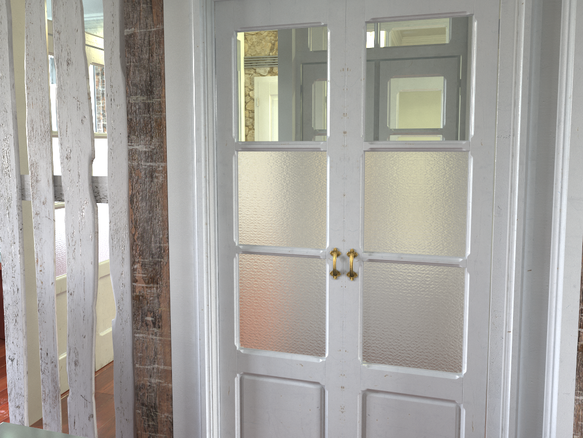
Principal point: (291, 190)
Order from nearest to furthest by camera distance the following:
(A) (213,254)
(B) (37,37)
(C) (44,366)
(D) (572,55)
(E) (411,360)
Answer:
(D) (572,55), (E) (411,360), (A) (213,254), (B) (37,37), (C) (44,366)

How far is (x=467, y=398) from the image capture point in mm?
1818

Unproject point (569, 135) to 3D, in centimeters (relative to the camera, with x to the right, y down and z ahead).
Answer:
(83, -17, 151)

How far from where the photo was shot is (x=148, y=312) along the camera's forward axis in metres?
2.11

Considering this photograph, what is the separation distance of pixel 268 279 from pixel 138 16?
3.84 feet

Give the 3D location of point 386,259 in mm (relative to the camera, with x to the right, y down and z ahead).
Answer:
(352, 254, 1859)

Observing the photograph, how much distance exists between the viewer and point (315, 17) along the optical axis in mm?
1857

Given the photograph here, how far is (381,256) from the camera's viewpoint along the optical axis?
1864 mm

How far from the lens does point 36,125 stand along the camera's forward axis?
2248mm

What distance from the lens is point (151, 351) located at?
6.99 ft

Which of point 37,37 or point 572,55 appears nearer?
point 572,55

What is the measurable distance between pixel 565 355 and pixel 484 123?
778 mm

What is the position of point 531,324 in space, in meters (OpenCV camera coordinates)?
(0.81, 0.45, 1.70)

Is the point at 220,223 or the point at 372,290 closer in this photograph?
the point at 372,290

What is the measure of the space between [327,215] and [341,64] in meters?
0.56

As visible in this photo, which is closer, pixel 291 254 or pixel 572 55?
pixel 572 55

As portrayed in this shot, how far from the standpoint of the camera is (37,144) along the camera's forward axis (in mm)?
2256

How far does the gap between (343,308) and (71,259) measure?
124 centimetres

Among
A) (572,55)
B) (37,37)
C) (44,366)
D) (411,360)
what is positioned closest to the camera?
(572,55)

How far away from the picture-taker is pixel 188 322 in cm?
207

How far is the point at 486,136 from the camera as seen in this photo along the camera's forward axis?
1.73 m

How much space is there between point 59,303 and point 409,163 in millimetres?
2384

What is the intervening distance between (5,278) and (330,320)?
1.56 metres
